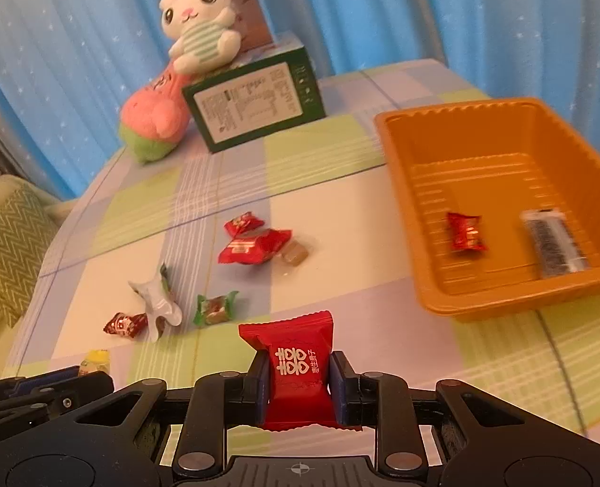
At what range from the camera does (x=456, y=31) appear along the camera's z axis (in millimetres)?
661

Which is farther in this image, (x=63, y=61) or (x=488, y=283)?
(x=63, y=61)

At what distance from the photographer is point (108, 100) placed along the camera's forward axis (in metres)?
0.940

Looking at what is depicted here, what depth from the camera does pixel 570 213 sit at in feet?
0.916

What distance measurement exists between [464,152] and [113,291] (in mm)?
454

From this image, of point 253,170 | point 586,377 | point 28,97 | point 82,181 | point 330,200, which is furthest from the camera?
point 82,181

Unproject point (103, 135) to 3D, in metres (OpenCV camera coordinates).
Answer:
(-0.682, -0.391, 1.069)

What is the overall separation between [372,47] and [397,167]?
63.5 centimetres

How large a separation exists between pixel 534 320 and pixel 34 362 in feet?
1.786

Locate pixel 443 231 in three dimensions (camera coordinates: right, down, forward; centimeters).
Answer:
(13.3, -1.3, 31.2)

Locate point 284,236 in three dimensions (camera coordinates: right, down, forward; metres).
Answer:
(-0.015, -0.007, 0.353)

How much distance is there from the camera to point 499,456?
50mm

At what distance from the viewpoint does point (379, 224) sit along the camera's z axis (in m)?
0.347

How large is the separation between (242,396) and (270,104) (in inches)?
20.03

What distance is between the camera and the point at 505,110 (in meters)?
0.343

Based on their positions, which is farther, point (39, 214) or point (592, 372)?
point (39, 214)

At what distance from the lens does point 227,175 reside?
49.0 cm

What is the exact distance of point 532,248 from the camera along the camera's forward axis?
270mm

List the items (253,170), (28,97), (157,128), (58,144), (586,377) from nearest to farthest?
(586,377)
(253,170)
(157,128)
(28,97)
(58,144)

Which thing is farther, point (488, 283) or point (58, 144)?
point (58, 144)

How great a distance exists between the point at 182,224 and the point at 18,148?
125.7 cm

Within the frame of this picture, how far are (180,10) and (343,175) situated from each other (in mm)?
379

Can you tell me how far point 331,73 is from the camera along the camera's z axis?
0.755 meters
